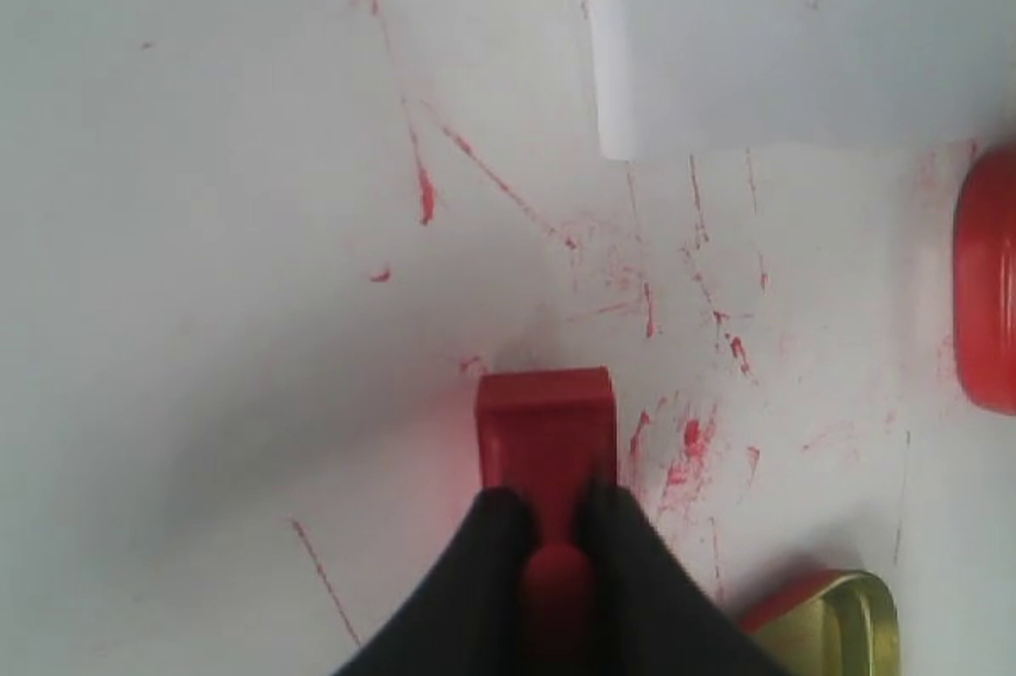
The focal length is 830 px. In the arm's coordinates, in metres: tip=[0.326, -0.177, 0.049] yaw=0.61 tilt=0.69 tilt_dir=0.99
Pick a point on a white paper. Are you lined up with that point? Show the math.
White paper: pixel (719, 50)
Where the gripper would land if lowered vertically: (452, 498)
Error right in the picture ≈ 0.059 m
Error up in the picture ≈ 0.079 m
Picture right, in the arm's axes = (cos(yaw), sin(yaw)) = (cos(0.61), sin(0.61)) = (0.820, 0.573)
Picture up, in the arm's axes = (-sin(yaw), cos(yaw)) = (-0.573, 0.820)
Move = error right * picture right + error up * picture up = 0.059 * (0.820, 0.573) + 0.079 * (-0.573, 0.820) = (0.003, 0.099) m
New position = tip + move = (0.326, -0.177) + (0.003, 0.099) = (0.329, -0.078) m
Length of the move = sqrt(0.003^2 + 0.099^2) = 0.099 m
Lined up (within 0.02 m)? 0.099 >= 0.02, so no
